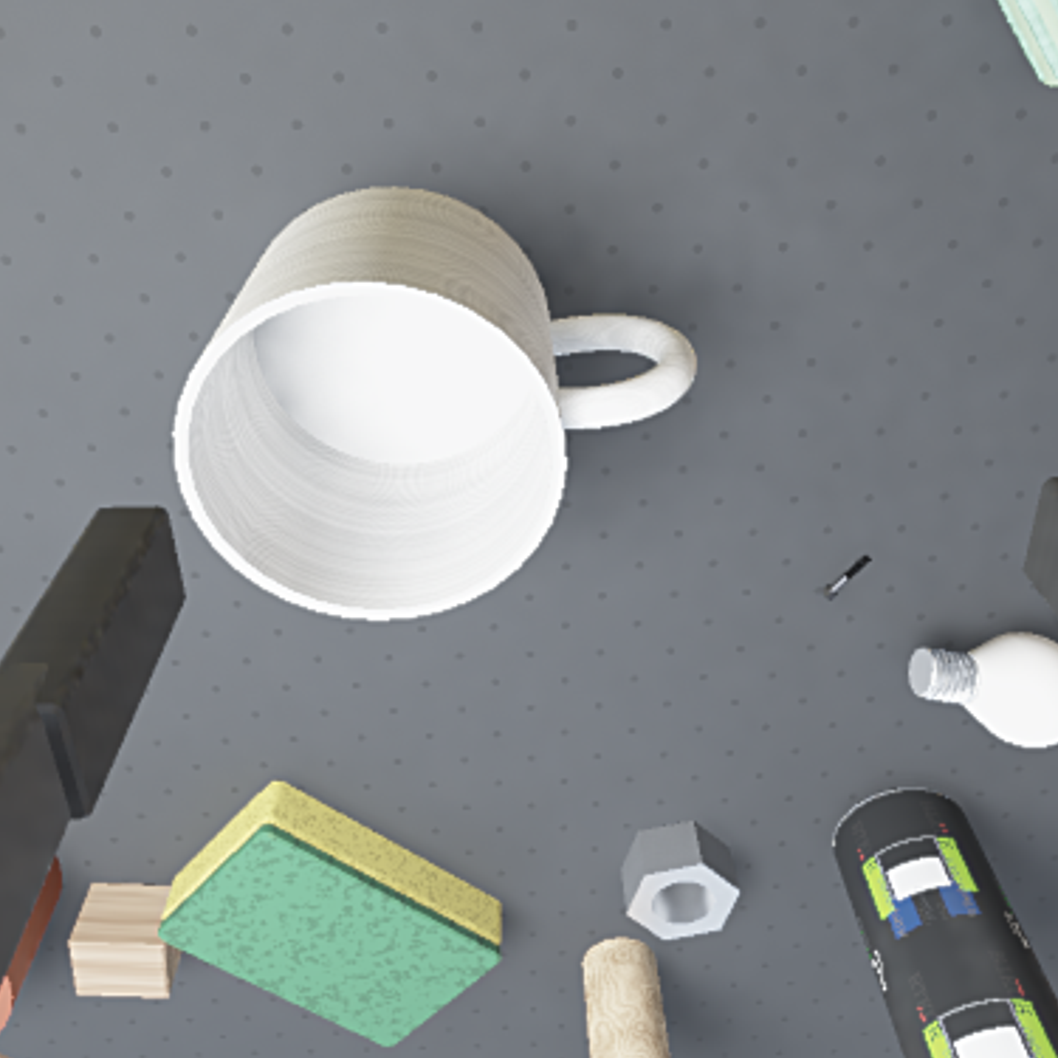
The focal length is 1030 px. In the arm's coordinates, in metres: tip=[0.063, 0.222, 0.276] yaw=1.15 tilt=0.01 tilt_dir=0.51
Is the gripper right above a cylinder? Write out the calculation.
Cylinder: at (627, 1045)
Spot straight below the gripper: (542, 156)
Error right in the image ~ 0.026 m
Error up in the image ~ -0.335 m
Image right, in the arm's axes = (cos(yaw), sin(yaw)) = (cos(1.15), sin(1.15)) = (0.408, 0.913)
Image up, in the arm's axes = (-sin(yaw), cos(yaw)) = (-0.913, 0.408)
Move = error right * image right + error up * image up = 0.026 * (0.408, 0.913) + (-0.335) * (-0.913, 0.408) = (0.316, -0.113) m
Target = tip + move = (0.063, 0.222) + (0.316, -0.113) = (0.379, 0.109) m
Distance to move = sqrt(0.316**2 + (-0.113)**2) = 0.336 m
Lined up (within 0.02 m)? 0.336 >= 0.02, so no
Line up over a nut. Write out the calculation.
Nut: at (678, 861)
Spot straight below the gripper: (542, 156)
Error right in the image ~ 0.047 m
Error up in the image ~ -0.267 m
Image right, in the arm's axes = (cos(yaw), sin(yaw)) = (cos(1.15), sin(1.15)) = (0.408, 0.913)
Image up, in the arm's axes = (-sin(yaw), cos(yaw)) = (-0.913, 0.408)
Move = error right * image right + error up * image up = 0.047 * (0.408, 0.913) + (-0.267) * (-0.913, 0.408) = (0.263, -0.066) m
Target = tip + move = (0.063, 0.222) + (0.263, -0.066) = (0.326, 0.156) m
Distance to move = sqrt(0.263**2 + (-0.066)**2) = 0.271 m
Lined up before moving (within 0.02 m)? 0.271 >= 0.02, so no
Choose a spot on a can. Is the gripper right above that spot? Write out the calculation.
Can: at (963, 977)
Spot straight below the gripper: (542, 156)
Error right in the image ~ 0.128 m
Error up in the image ~ -0.249 m
Image right, in the arm's axes = (cos(yaw), sin(yaw)) = (cos(1.15), sin(1.15)) = (0.408, 0.913)
Image up, in the arm's axes = (-sin(yaw), cos(yaw)) = (-0.913, 0.408)
Move = error right * image right + error up * image up = 0.128 * (0.408, 0.913) + (-0.249) * (-0.913, 0.408) = (0.280, 0.015) m
Target = tip + move = (0.063, 0.222) + (0.280, 0.015) = (0.343, 0.237) m
Distance to move = sqrt(0.280**2 + 0.015**2) = 0.280 m
Lined up (within 0.02 m)? 0.280 >= 0.02, so no
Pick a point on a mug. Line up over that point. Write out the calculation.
Mug: at (396, 407)
Spot straight below the gripper: (542, 156)
Error right in the image ~ -0.046 m
Error up in the image ~ -0.075 m
Image right, in the arm's axes = (cos(yaw), sin(yaw)) = (cos(1.15), sin(1.15)) = (0.408, 0.913)
Image up, in the arm's axes = (-sin(yaw), cos(yaw)) = (-0.913, 0.408)
Move = error right * image right + error up * image up = -0.046 * (0.408, 0.913) + (-0.075) * (-0.913, 0.408) = (0.050, -0.073) m
Target = tip + move = (0.063, 0.222) + (0.050, -0.073) = (0.113, 0.149) m
Distance to move = sqrt(0.050**2 + (-0.073)**2) = 0.088 m
Lined up before moving (within 0.02 m)? 0.088 >= 0.02, so no
